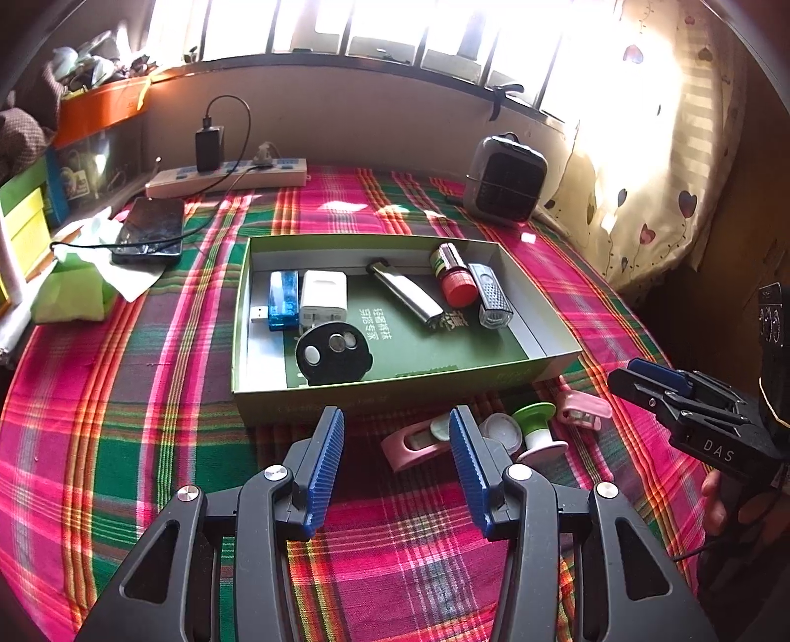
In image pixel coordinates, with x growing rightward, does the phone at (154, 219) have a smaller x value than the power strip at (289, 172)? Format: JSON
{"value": "yes"}

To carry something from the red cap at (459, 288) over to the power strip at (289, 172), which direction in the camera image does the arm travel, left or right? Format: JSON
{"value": "left"}

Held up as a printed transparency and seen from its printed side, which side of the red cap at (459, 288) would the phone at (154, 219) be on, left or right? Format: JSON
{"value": "left"}

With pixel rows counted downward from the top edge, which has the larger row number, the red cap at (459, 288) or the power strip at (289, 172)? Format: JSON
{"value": "the red cap"}

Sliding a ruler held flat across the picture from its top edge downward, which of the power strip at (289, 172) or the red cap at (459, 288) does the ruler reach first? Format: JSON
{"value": "the power strip"}

